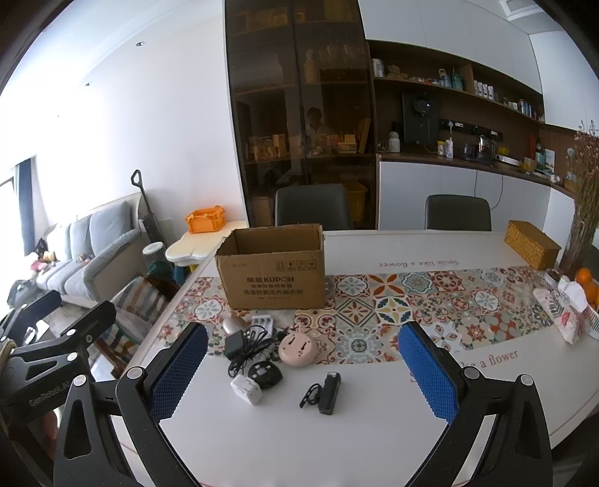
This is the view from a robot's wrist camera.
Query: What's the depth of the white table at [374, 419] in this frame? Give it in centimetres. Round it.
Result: 28 cm
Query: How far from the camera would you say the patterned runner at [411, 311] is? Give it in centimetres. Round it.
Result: 48 cm
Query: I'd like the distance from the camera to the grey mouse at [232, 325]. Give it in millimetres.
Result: 457 mm
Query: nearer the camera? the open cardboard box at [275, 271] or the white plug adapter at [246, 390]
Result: the white plug adapter
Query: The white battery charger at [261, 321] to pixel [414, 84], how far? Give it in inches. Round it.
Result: 63 in
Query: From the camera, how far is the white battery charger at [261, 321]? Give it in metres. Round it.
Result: 0.49 m
